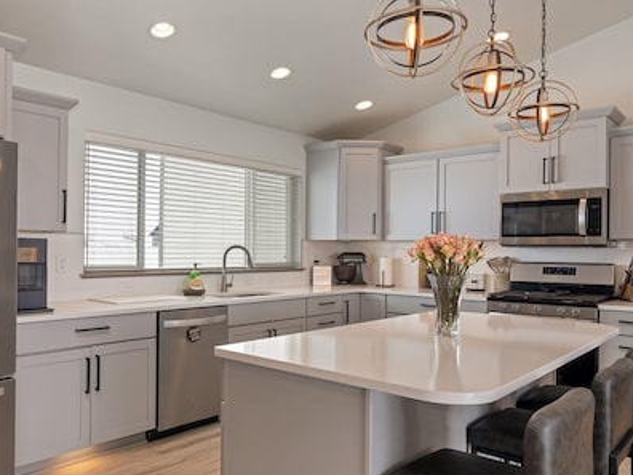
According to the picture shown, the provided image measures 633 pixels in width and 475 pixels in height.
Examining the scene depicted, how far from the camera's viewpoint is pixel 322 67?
4.28 metres

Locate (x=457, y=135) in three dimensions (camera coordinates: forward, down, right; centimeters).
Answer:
(537, -98, 135)

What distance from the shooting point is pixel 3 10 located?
2785 millimetres

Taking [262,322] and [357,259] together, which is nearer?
[262,322]

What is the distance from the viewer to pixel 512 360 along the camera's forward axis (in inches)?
72.9

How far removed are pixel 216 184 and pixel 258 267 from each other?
893 millimetres

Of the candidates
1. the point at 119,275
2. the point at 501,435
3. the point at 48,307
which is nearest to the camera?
the point at 501,435

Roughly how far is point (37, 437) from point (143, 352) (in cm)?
77

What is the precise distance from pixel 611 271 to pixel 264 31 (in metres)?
3.19

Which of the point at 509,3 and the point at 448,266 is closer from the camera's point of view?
the point at 448,266

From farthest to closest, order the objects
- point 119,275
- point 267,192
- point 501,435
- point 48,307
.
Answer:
point 267,192, point 119,275, point 48,307, point 501,435

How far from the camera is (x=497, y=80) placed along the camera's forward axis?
2.15 meters

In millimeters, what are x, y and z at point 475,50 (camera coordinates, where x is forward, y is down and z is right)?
(4486, -1495, 1255)

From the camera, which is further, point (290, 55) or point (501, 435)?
point (290, 55)

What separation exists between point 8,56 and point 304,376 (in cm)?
217

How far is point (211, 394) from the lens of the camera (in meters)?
3.69

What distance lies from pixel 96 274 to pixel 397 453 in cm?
271

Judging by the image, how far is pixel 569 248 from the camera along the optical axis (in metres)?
4.67

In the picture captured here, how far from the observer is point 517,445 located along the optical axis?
200cm

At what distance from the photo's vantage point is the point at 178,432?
3.56 m

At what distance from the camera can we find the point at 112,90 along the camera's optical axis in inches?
150

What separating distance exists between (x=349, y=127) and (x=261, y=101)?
1304mm

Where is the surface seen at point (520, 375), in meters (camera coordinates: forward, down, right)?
(1.63, 0.40, 0.59)
